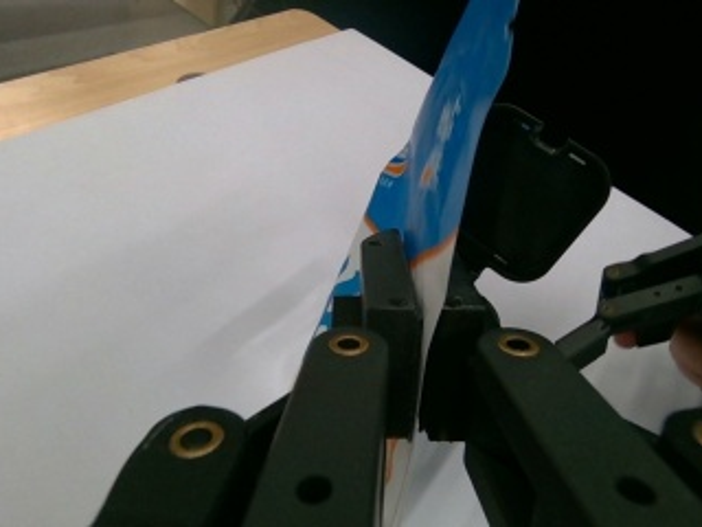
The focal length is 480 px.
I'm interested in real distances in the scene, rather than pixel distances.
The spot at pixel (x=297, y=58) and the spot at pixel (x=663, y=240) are 42.8 cm apart.
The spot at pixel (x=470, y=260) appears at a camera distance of 25.3 cm.
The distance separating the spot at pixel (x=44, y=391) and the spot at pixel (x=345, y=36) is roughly 51.1 cm.
